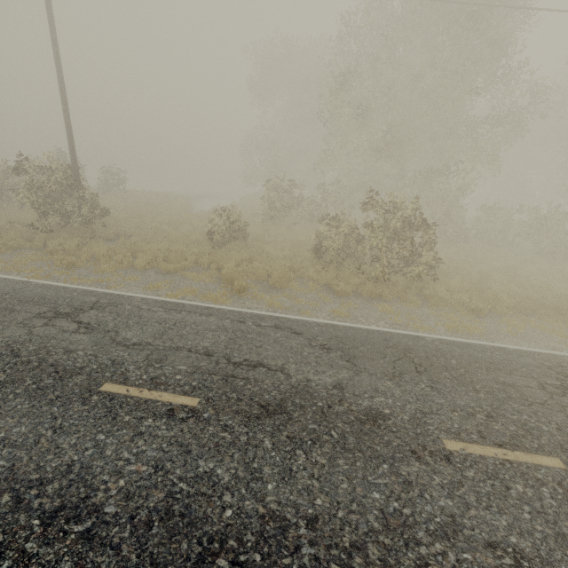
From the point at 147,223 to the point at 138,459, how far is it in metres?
16.2

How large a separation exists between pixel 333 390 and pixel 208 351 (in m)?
2.78

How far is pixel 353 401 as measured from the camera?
17.1 feet

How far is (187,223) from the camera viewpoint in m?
17.7

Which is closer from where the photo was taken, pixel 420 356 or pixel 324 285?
pixel 420 356

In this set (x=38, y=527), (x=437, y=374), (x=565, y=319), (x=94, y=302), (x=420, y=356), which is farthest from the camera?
(x=565, y=319)

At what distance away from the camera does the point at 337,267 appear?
1191 cm

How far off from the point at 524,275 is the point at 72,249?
20467mm

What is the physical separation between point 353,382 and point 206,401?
2.84 meters

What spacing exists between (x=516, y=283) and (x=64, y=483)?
632 inches

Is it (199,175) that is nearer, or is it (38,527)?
(38,527)

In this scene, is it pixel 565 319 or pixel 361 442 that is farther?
pixel 565 319

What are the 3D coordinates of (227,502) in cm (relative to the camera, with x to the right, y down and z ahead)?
(-70, 271, 352)

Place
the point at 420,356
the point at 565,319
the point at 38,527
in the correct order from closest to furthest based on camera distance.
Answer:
the point at 38,527 < the point at 420,356 < the point at 565,319

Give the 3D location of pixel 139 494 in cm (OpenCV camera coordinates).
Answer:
(-179, 261, 352)

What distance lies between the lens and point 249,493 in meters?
3.64

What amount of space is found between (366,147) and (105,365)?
18.7 meters

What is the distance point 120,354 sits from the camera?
586cm

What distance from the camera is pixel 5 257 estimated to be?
35.3 feet

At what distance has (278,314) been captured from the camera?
322 inches

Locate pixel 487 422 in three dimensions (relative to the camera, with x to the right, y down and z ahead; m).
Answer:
(3.59, 2.45, 5.01)

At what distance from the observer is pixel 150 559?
2990 millimetres
